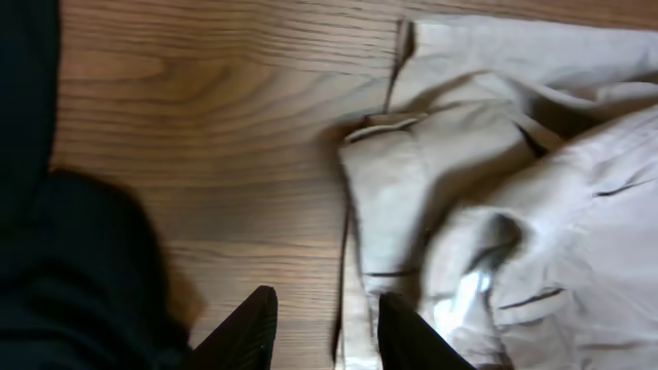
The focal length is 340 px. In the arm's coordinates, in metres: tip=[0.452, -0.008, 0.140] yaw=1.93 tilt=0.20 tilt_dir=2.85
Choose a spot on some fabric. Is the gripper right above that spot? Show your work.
Fabric: pixel (85, 320)
Where the gripper would land: (303, 174)
Offset right in the picture ≈ -0.151 m
Offset up in the picture ≈ -0.094 m
Picture right, in the arm's axes = (cos(yaw), sin(yaw)) = (cos(1.93), sin(1.93)) = (-0.352, 0.936)
Picture up, in the arm's axes = (-sin(yaw), cos(yaw)) = (-0.936, -0.352)
Move = offset right · picture right + offset up · picture up = -0.151 · (-0.352, 0.936) + (-0.094) · (-0.936, -0.352) = (0.141, -0.108) m
Goal = tip + move = (0.452, -0.008) + (0.141, -0.108) = (0.593, -0.116) m
Distance to move = √(0.141² + (-0.108)²) = 0.178 m
Lined up (within 0.02 m)? 0.178 ≥ 0.02, so no
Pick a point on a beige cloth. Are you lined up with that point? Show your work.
Beige cloth: pixel (517, 90)
Where the gripper would land: (303, 174)
Offset right in the picture ≈ 0.146 m
Offset up in the picture ≈ 0.057 m
Picture right, in the arm's axes = (cos(yaw), sin(yaw)) = (cos(1.93), sin(1.93)) = (-0.352, 0.936)
Picture up, in the arm's axes = (-sin(yaw), cos(yaw)) = (-0.936, -0.352)
Move = offset right · picture right + offset up · picture up = 0.146 · (-0.352, 0.936) + 0.057 · (-0.936, -0.352) = (-0.105, 0.117) m
Goal = tip + move = (0.452, -0.008) + (-0.105, 0.117) = (0.347, 0.109) m
Distance to move = √((-0.105)² + 0.117²) = 0.157 m
Lined up (within 0.02 m)? 0.157 ≥ 0.02, so no
